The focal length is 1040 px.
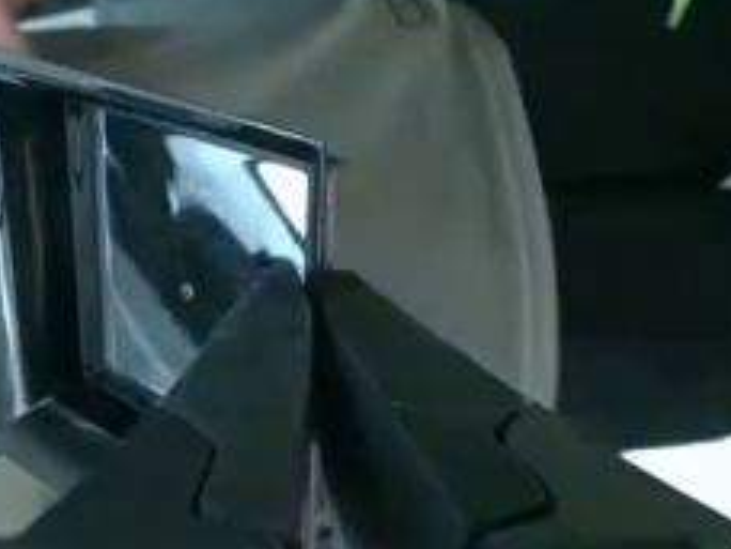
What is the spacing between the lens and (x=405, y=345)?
0.289 ft

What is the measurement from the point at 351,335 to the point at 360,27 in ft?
2.499

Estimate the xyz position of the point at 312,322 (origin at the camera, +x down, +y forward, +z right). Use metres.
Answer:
(0.004, 0.093, -0.005)

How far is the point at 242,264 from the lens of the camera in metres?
0.122

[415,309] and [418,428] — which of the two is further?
[415,309]

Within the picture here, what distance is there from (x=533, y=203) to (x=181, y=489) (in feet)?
2.582

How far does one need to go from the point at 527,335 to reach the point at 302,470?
2.561 ft

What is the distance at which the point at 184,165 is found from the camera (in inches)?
4.77

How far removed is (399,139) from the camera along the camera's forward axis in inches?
32.28

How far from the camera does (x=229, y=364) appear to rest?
82mm

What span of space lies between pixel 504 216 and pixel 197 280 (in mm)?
725

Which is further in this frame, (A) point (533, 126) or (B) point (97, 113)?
(A) point (533, 126)

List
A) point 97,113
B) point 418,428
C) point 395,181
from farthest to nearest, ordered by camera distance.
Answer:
1. point 395,181
2. point 97,113
3. point 418,428

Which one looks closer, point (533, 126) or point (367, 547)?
point (367, 547)

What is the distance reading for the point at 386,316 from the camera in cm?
9.5

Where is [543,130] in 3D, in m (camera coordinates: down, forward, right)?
(-0.119, 0.866, 0.142)

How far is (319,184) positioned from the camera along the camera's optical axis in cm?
11.0

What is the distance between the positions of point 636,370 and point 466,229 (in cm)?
17.7

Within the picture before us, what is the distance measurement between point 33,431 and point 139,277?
0.025 metres

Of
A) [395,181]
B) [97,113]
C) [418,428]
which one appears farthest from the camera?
[395,181]

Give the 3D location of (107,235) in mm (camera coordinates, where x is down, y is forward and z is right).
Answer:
(-5, 131, -33)

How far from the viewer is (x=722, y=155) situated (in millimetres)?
915

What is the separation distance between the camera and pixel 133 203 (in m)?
0.127
